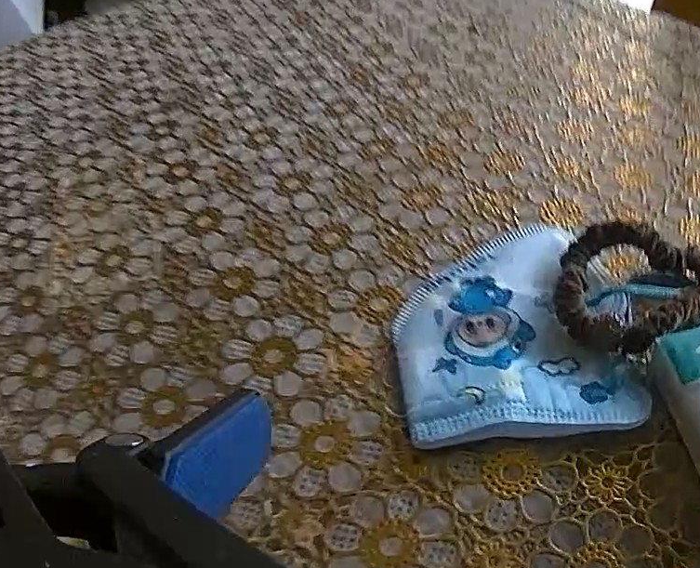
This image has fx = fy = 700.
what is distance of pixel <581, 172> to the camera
33.3 cm
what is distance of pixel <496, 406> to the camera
24.0 cm
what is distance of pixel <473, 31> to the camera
44.0 cm
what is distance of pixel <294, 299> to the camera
30.1 cm
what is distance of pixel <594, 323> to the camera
25.4 cm
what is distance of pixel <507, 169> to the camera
34.1 cm
